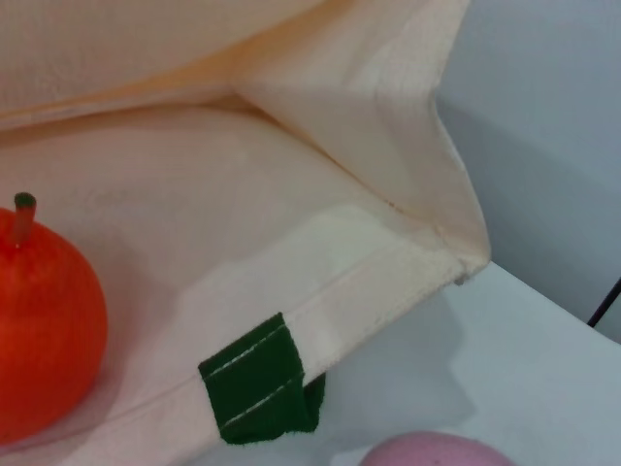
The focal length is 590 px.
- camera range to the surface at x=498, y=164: 13.4 inches.
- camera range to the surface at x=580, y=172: 12.0 inches.
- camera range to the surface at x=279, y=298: 11.4 inches.
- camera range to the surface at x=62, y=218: 12.3 inches.
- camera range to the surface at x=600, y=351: 11.3 inches.
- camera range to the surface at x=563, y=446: 9.9 inches.
